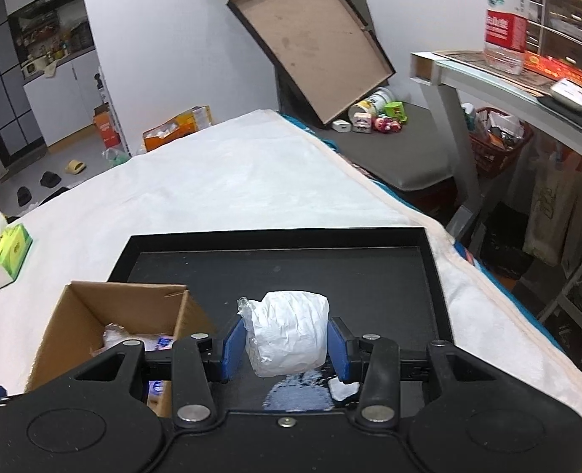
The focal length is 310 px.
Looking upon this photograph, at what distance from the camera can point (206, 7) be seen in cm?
121.1

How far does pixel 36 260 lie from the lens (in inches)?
18.71

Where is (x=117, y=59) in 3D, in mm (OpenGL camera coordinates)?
(-824, 856, -1159)

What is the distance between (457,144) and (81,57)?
267.3cm

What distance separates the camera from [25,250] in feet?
1.633

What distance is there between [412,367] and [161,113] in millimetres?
1665

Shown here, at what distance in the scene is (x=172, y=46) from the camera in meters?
1.261

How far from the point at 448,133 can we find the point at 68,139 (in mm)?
2806

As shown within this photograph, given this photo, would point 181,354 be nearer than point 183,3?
Yes

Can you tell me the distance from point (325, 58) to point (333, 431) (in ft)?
2.804

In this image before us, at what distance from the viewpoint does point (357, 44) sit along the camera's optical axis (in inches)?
30.42

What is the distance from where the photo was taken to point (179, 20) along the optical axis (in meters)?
1.189

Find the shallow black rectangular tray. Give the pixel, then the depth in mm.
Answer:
[278, 239], 401 mm

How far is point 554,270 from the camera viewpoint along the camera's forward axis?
20.97 inches

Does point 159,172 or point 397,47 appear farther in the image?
point 397,47

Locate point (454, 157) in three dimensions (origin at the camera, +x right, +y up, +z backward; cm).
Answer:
(29.8, 14.6, -50.6)

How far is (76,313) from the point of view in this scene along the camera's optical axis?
27.6 centimetres

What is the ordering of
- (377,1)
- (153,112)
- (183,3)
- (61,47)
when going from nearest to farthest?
(377,1), (183,3), (153,112), (61,47)
